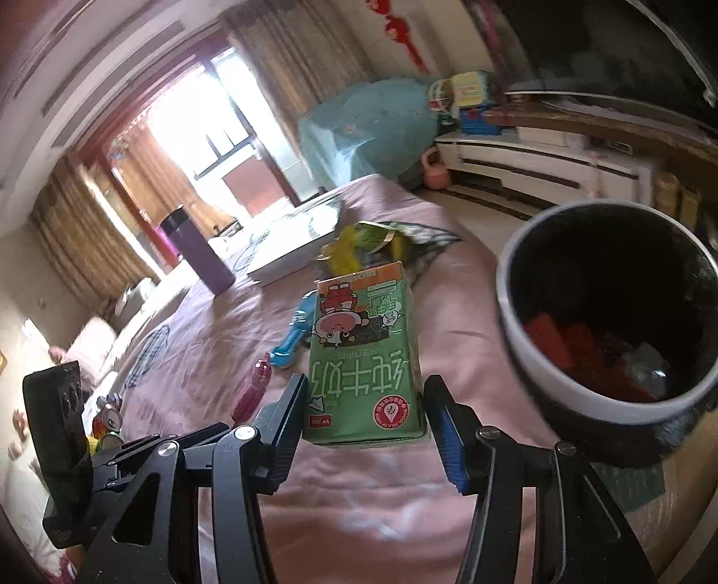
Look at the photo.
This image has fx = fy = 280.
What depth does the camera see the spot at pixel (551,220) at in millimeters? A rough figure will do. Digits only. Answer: 198
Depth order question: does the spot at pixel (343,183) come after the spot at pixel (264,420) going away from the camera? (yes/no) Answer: yes
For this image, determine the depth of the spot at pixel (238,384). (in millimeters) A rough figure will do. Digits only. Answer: 274
